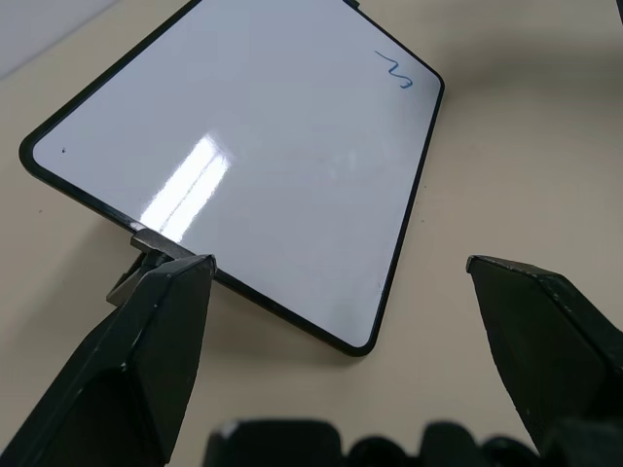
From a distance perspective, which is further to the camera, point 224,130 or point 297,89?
point 297,89

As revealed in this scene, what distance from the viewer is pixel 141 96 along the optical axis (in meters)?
0.195

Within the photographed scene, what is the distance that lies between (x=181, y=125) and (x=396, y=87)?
19.7 centimetres

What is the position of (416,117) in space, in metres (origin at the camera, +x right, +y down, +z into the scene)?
(0.087, -0.099, 0.317)

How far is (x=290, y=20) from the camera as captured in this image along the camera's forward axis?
0.932 feet

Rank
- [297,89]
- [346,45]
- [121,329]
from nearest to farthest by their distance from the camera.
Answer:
[121,329], [297,89], [346,45]

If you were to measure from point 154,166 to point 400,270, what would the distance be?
157mm

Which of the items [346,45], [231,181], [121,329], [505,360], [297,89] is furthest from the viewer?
[346,45]

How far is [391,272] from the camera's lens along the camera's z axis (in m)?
0.239

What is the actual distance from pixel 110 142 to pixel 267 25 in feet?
0.498

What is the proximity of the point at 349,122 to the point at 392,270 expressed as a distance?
11.1 centimetres

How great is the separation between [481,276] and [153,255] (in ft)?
0.439

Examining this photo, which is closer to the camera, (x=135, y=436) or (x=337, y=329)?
(x=135, y=436)

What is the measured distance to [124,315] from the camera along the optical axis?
0.215 ft

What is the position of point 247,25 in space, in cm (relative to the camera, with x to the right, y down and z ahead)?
(-4.3, -14.3, 25.7)

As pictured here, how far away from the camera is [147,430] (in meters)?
0.063

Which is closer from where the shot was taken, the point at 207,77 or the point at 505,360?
the point at 505,360

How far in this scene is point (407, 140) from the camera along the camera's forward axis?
29.9 cm

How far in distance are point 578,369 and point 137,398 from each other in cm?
7.2

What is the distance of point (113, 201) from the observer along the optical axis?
168 mm

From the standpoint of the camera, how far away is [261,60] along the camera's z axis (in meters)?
0.251

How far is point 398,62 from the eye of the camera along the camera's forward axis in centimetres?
33.9

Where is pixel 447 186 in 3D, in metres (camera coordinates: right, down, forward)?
(0.101, -0.038, 0.286)
